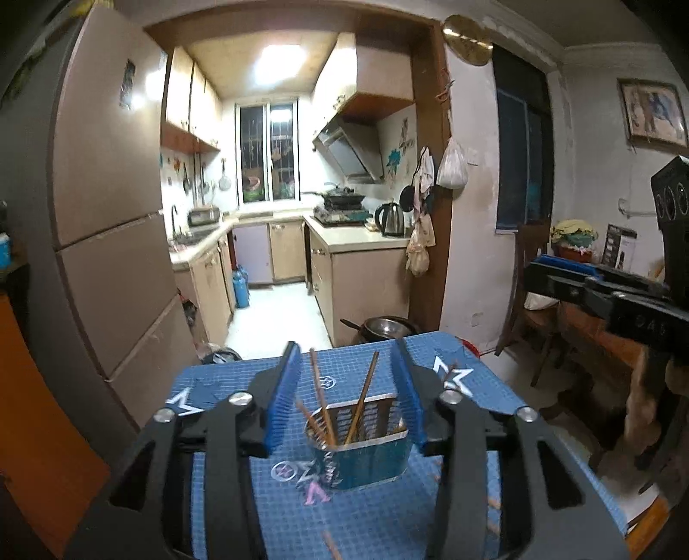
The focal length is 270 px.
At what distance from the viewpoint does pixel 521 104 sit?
3.967 feet

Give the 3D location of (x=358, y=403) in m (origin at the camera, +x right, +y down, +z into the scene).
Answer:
(0.017, 0.160, 0.335)

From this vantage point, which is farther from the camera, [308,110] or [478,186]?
[308,110]

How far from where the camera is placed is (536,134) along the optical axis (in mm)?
1338

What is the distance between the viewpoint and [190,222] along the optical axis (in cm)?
251.0

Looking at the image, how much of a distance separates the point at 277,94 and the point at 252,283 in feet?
7.77

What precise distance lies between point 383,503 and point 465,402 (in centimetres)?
36.7

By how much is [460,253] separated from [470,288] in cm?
25.3

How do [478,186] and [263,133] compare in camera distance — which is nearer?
[478,186]

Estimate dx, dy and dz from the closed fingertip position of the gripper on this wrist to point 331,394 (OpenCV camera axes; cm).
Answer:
(-3.2, 19.9, 40.3)

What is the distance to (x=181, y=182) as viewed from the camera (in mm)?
2279

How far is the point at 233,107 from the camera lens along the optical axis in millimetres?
2495

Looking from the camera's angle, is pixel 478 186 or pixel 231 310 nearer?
pixel 478 186

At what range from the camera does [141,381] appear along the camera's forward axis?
1.893ft

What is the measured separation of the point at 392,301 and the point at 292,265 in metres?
1.58

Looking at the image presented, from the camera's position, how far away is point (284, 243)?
281.7 centimetres

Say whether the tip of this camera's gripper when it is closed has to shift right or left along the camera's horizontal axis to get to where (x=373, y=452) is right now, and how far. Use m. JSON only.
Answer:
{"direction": "right", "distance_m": 0.035}

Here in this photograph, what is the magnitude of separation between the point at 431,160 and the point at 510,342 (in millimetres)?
1475

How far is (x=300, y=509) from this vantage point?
0.936 ft

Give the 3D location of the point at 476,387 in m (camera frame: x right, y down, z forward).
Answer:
(0.296, 0.233, 0.516)

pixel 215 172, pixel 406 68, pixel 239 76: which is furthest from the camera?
pixel 215 172

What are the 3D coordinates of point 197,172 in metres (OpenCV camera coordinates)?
(-1.777, -1.351, 2.587)

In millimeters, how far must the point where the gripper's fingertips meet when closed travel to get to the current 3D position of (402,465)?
323

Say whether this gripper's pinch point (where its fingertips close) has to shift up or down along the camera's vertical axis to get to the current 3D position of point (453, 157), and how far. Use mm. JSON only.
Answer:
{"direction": "up", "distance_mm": 651}

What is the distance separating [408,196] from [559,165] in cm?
146.8

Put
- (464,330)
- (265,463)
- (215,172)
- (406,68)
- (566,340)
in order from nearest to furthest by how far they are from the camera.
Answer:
(265,463) → (566,340) → (406,68) → (464,330) → (215,172)

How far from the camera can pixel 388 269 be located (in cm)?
160.0
